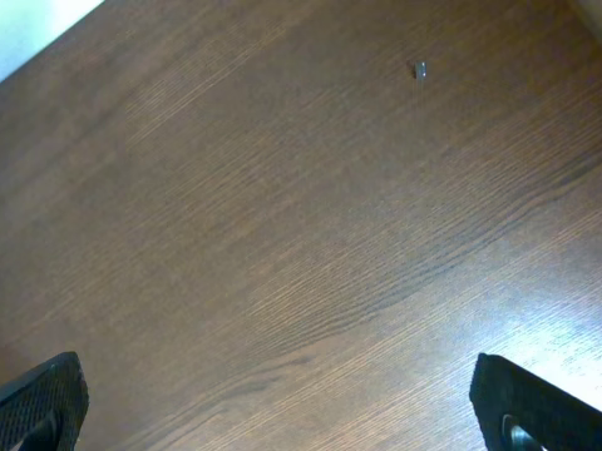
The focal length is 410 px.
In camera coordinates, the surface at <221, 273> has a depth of 15.5 inches.
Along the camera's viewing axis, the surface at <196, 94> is 15.8 inches out.
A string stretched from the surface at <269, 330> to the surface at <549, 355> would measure 9.9 inches.
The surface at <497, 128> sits 14.8 inches from the camera.
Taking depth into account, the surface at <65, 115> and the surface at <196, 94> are 5.6 inches apart.
